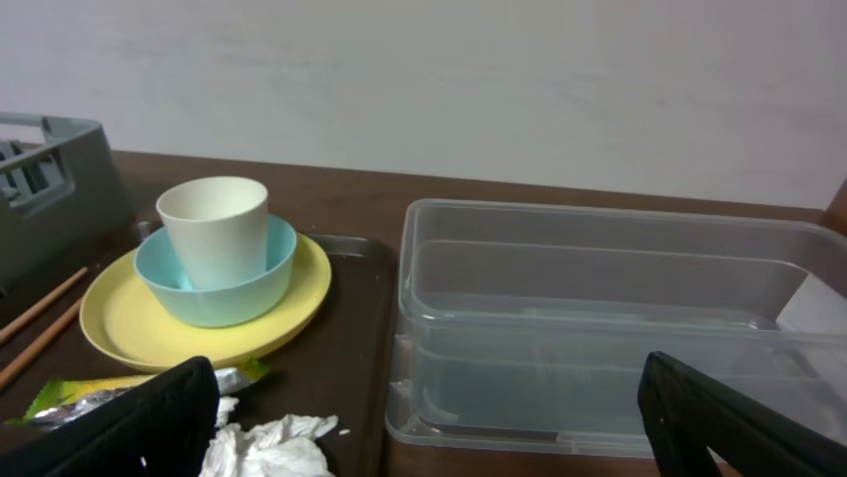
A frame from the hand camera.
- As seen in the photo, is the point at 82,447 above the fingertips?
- no
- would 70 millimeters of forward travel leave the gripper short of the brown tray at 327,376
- yes
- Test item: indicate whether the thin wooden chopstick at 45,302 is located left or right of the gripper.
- left
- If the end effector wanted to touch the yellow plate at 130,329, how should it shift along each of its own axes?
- left 214 millimeters; down 121 millimeters; forward 183 millimeters
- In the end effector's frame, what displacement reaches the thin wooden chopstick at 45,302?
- left 295 millimeters; down 114 millimeters; forward 208 millimeters
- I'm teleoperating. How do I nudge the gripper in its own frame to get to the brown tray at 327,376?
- left 64 millimeters; down 138 millimeters; forward 155 millimeters
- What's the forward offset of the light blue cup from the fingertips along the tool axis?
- 184 millimeters
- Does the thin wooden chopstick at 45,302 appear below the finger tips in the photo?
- no
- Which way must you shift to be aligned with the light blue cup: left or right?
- left
